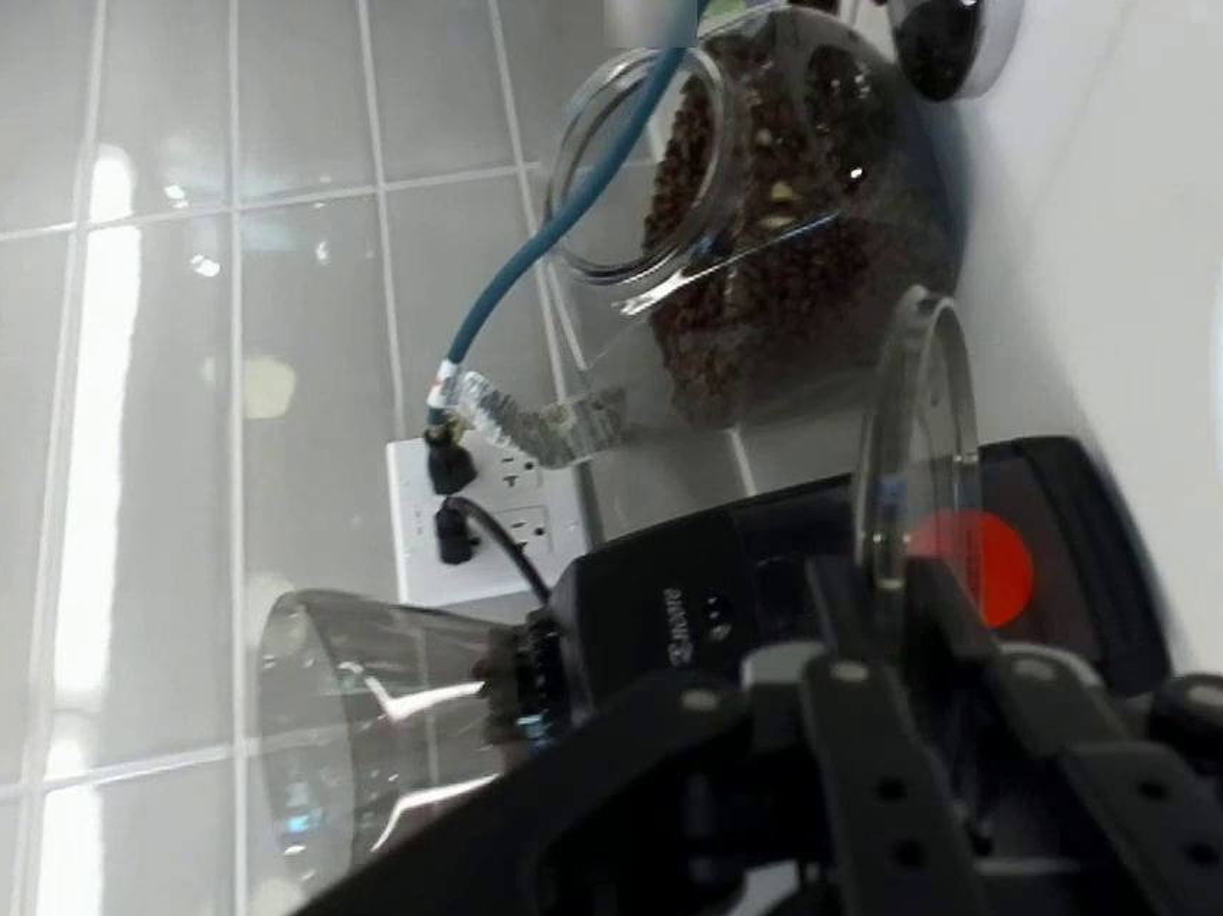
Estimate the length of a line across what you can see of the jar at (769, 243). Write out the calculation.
True size ≈ 23.4 cm
Opposite edges: (650, 425), (890, 62)
Apparent size = √((890 - 650)² + (425 - 62)²) = 435 px
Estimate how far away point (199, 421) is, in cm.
68.0
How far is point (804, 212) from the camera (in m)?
0.493
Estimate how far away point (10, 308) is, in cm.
72.1
